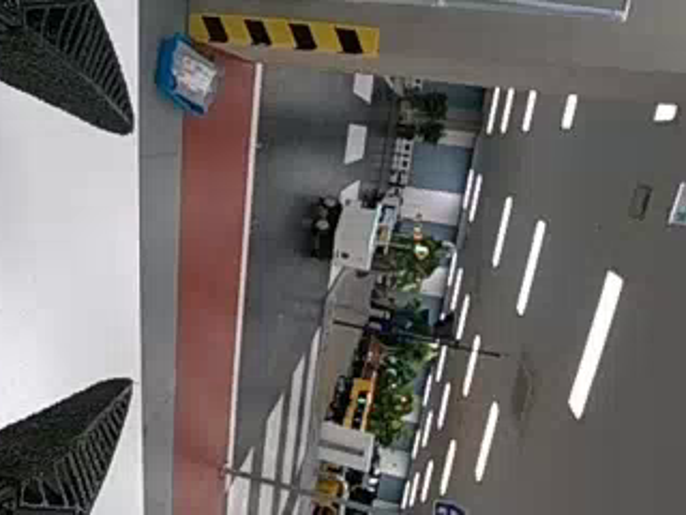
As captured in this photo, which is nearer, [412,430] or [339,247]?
[339,247]

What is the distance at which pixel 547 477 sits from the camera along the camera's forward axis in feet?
14.858

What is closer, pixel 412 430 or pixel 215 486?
pixel 215 486

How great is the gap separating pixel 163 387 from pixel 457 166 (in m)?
12.946

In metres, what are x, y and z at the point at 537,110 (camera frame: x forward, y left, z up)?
(7.411, -3.036, 2.309)

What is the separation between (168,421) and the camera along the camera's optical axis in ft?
7.921

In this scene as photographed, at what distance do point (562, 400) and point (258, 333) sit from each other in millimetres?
2960

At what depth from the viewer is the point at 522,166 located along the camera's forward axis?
7795mm

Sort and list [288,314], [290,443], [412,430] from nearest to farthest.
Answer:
[288,314], [290,443], [412,430]

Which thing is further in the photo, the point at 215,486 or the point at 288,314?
the point at 288,314

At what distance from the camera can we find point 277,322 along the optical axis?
172.78 inches

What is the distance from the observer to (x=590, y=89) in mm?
2143

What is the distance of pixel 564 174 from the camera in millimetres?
5590

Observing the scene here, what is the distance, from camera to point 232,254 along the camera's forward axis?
2927mm

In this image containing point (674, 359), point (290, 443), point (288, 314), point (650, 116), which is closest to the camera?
point (674, 359)

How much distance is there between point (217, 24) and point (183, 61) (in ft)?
0.820

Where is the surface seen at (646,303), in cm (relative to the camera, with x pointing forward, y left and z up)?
(329.6, -209.2, -32.0)

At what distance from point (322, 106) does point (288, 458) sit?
4.297m

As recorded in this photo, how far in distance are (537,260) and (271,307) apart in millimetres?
3762

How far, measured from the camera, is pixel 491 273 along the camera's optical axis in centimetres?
878.0

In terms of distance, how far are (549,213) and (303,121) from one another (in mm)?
3534

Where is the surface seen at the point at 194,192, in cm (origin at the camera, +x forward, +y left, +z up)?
(227.7, 74.4, 32.6)

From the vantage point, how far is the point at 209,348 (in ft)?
9.254
